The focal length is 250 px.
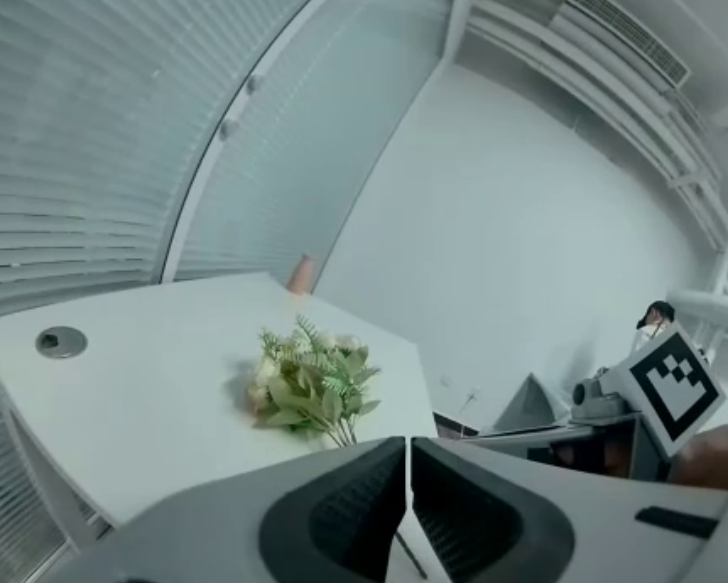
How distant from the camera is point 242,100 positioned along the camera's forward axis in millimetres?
451

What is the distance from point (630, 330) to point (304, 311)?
2.599 meters

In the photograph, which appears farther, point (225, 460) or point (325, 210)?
point (325, 210)

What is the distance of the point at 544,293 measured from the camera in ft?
5.226

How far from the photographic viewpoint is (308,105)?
676 mm

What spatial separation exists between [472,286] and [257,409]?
163.7 centimetres

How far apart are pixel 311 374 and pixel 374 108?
1.239 meters

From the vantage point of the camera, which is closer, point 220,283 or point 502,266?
point 220,283

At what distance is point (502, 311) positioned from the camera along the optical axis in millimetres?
1645

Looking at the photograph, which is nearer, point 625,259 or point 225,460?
point 225,460

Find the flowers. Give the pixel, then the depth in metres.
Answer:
[309, 382], 0.282 metres

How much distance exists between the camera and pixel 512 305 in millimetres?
1632

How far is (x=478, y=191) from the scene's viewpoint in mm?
1598

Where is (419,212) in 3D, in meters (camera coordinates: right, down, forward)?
(0.361, -0.537, 1.647)

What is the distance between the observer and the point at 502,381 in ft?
5.521

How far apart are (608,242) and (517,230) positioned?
2.863 feet

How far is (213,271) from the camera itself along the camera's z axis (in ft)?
2.242

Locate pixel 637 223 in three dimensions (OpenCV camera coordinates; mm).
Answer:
(2305, -655, 1427)
